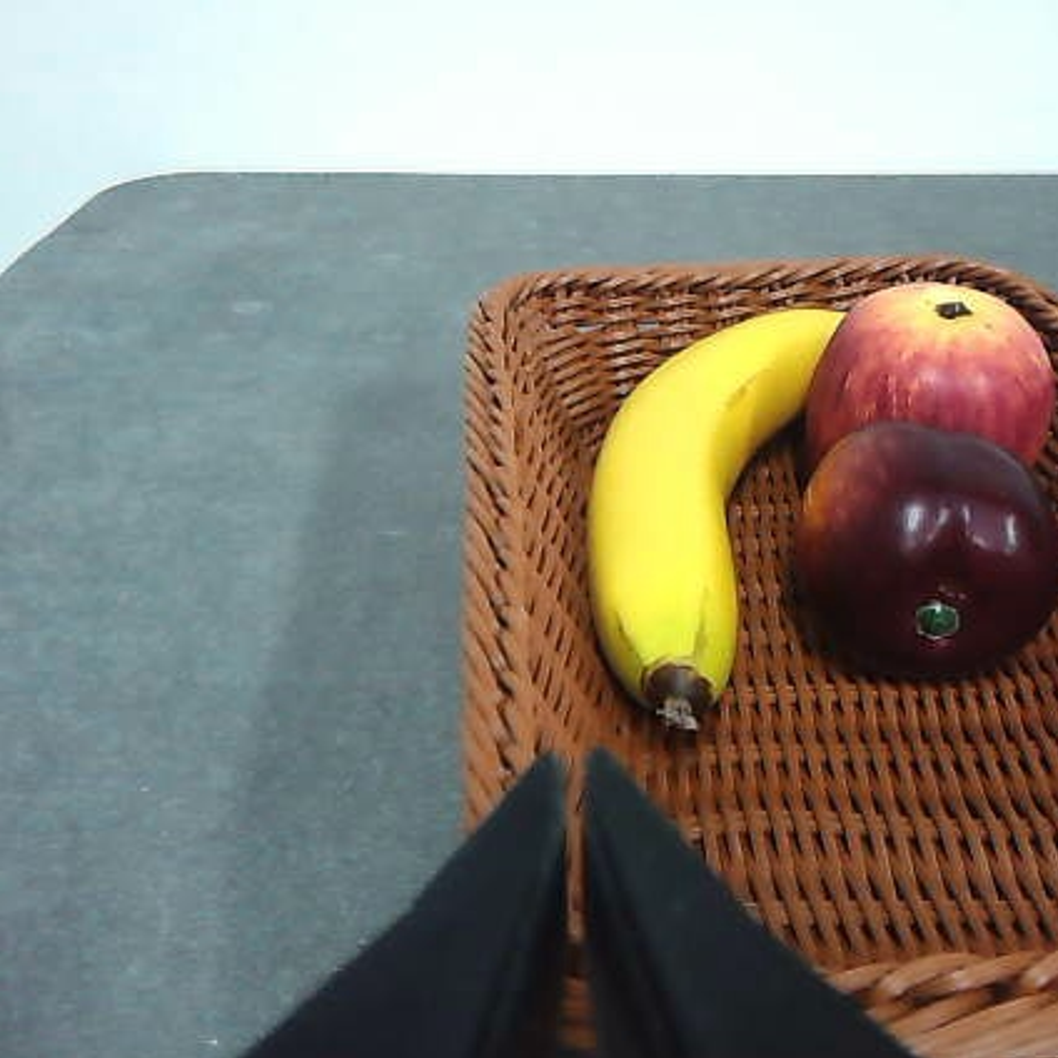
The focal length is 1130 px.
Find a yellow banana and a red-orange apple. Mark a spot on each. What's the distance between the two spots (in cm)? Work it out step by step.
Yellow banana: pixel (677, 515), depth ≈ 29.3 cm
Red-orange apple: pixel (931, 370), depth ≈ 31.6 cm
Difference across the image ≈ 8.3 cm
Depth difference = 31.6 - 29.3 = 2.3 cm
Total distance = √(difference across the image² + depth difference²) = √(8.3² + 2.3²) = 8.6 cm
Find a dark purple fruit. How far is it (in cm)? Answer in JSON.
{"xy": [924, 545], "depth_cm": 27.0}
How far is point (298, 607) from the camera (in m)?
0.340
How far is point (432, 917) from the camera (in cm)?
8.7
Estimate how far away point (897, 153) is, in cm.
70.2
